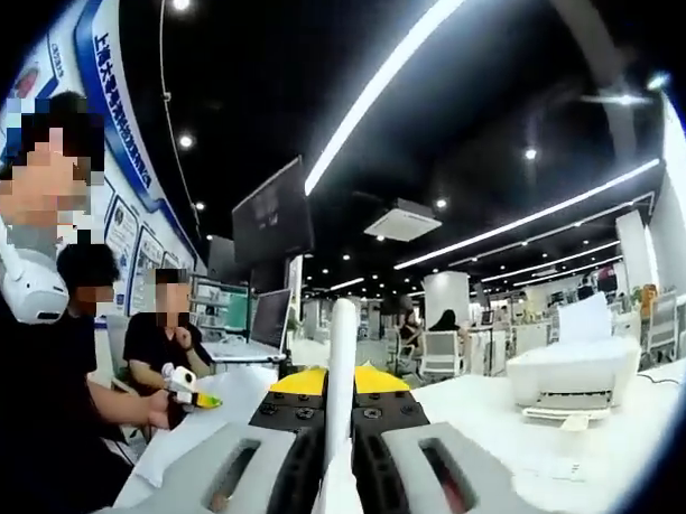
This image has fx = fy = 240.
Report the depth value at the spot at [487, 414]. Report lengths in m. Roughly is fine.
0.4
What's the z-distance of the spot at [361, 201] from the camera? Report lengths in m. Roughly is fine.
3.6
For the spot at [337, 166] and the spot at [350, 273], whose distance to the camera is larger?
spot at [350, 273]
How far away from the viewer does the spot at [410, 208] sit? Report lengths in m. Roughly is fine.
3.3
